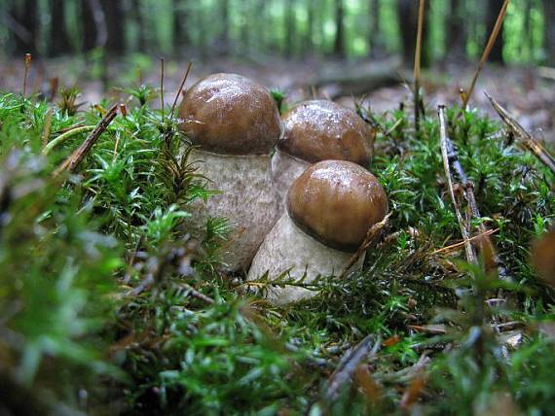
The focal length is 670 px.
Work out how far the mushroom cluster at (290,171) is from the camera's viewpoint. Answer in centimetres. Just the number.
28.2
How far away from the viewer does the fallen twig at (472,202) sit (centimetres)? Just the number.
26.1
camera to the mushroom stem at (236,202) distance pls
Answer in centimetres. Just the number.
27.2
